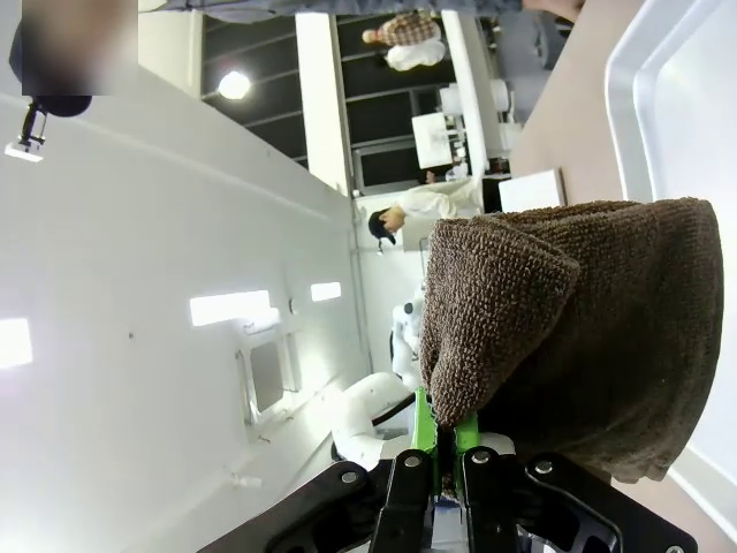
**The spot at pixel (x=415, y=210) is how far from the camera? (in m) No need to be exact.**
2.49 m.

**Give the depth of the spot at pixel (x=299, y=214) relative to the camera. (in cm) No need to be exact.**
431 cm.

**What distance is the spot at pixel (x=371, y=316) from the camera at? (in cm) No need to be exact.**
579 cm.

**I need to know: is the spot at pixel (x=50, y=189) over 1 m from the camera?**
Yes.

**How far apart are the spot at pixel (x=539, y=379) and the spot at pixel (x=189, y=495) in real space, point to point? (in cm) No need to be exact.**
252 cm.

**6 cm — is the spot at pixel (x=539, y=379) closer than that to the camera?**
No.

